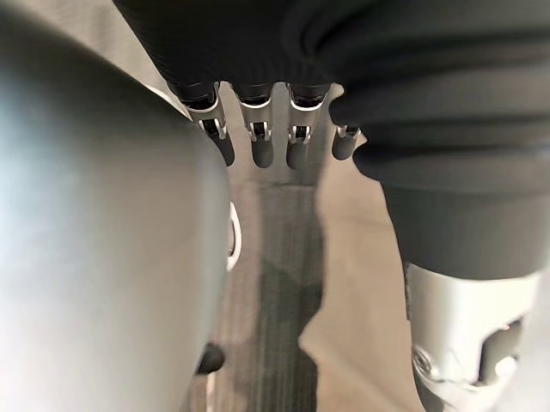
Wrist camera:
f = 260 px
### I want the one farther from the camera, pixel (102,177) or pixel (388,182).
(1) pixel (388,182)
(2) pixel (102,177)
(2) pixel (102,177)

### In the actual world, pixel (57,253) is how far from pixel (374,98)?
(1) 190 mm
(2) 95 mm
(2) 95 mm

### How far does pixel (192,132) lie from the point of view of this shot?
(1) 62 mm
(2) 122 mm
(2) 122 mm

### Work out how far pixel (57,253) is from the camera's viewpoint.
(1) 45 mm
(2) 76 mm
(2) 76 mm

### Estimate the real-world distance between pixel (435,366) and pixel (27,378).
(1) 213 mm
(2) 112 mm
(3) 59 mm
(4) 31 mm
(2) 112 mm

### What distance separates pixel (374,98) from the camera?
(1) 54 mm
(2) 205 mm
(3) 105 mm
(1) 54 mm

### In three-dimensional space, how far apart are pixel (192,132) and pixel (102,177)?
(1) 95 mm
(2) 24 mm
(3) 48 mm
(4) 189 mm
(3) 48 mm

